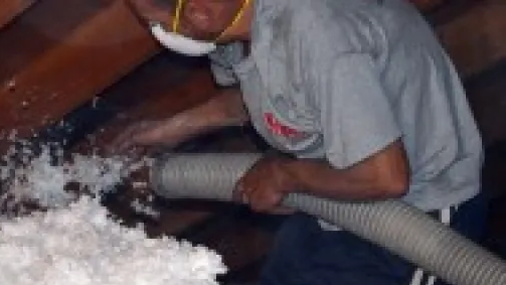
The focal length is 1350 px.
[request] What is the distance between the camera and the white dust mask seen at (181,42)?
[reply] about 2642 millimeters
